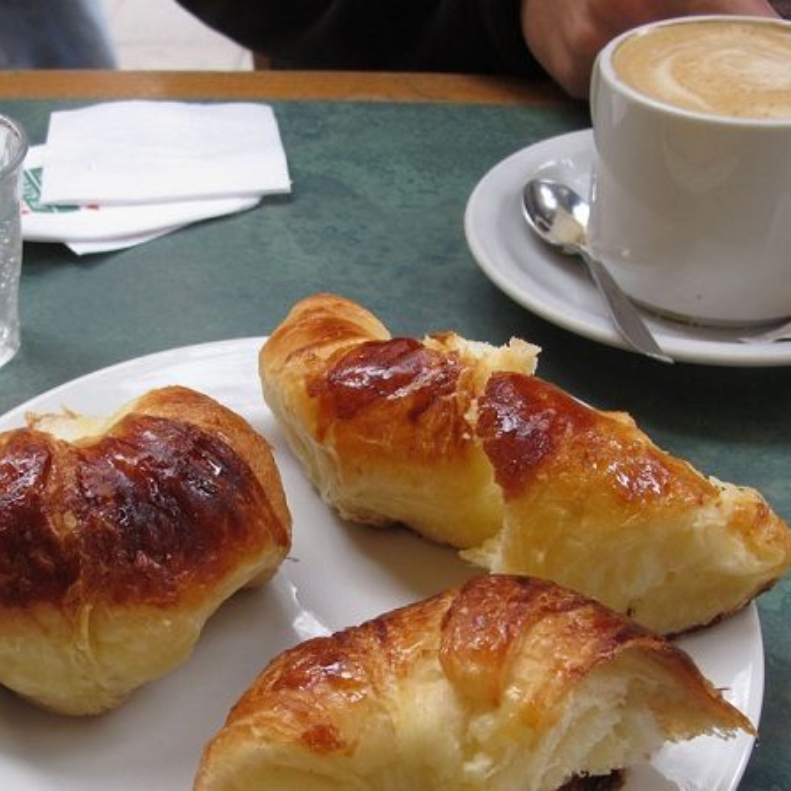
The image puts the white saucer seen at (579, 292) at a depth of 0.541 m.
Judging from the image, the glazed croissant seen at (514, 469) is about 0.135 m long.
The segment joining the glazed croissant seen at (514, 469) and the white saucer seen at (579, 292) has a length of 0.137 m.
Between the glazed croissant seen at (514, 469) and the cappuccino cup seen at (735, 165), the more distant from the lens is the cappuccino cup.
